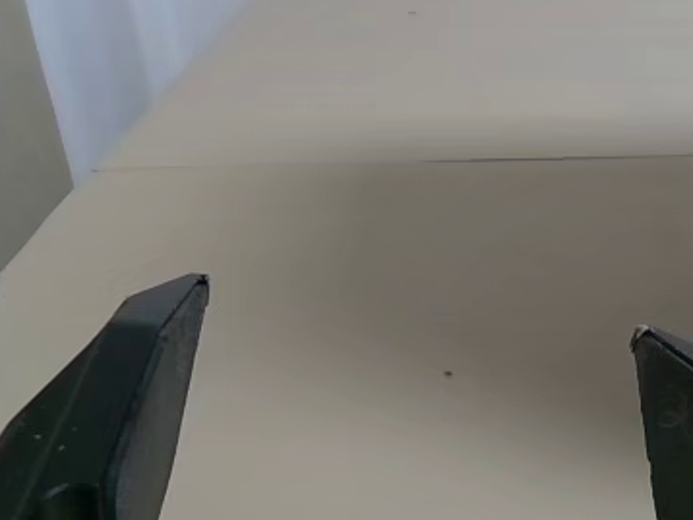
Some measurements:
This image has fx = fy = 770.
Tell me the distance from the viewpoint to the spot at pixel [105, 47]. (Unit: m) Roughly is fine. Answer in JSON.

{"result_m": 0.79}

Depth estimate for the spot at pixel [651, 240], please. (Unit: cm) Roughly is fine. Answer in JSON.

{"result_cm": 29}

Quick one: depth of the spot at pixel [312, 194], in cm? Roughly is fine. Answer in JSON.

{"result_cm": 36}

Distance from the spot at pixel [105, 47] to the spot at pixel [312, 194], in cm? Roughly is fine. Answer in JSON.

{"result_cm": 52}

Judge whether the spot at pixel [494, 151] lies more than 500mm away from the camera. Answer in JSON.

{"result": false}

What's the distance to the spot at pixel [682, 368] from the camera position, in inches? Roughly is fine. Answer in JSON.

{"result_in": 4}

